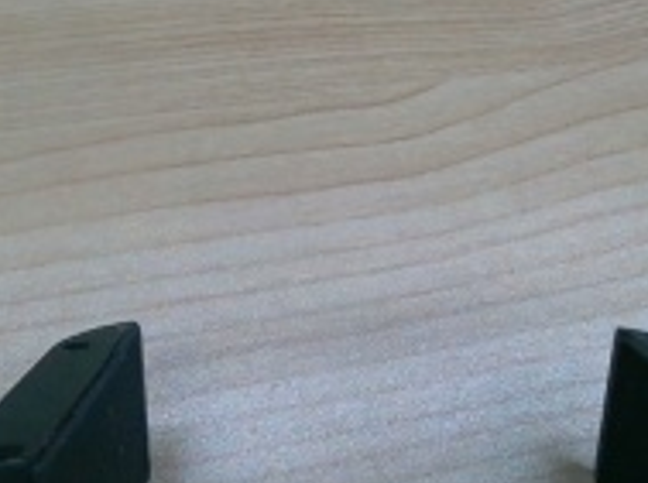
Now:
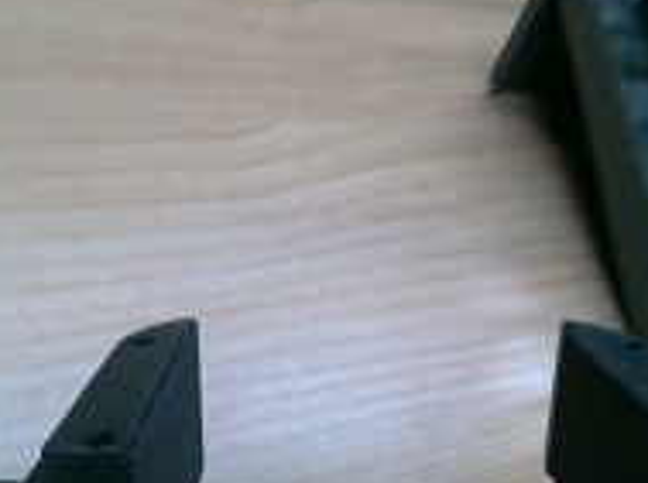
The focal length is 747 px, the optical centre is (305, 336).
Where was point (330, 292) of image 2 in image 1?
[524, 291]
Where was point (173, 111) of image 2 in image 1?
[317, 78]
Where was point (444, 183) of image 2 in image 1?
out of view
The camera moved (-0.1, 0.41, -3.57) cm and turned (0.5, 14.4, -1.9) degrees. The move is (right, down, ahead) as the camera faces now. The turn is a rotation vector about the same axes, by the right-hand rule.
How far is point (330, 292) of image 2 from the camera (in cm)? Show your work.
In image 1: (524, 291)
Lens distortion: small
Without the rotation = (524, 291) rotated by (-0.5, -14.4, 1.9) degrees = (331, 303)
Parallax in y = 303 - 292 = 11 px
Pixels from centre = 303 - 336 = -33 px
Depth = (focal length * move down - pixels from centre * move ahead) / parallax = (747 * 0.41 - (-33) * (-3.57)) / 11 = (306.27 - 117.81) / 11 = 188.46 / 11 = 17.1 cm
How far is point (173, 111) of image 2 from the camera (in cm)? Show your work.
In image 1: (317, 78)
Lens distortion: small
Without the rotation = (317, 78) rotated by (-0.5, -14.4, 1.9) degrees = (135, 76)
Parallax in x = 135 - 173 = -38 px
Pixels from centre = 135 - 305 = -170 px
Depth = (focal length * move right - pixels from centre * move ahead) / parallax = (747 * (-0.1) - (-170) * (-3.57)) / (-38) = (-74.7 - 606.9) / (-38) = -681.6 / (-38) = 17.9 cm
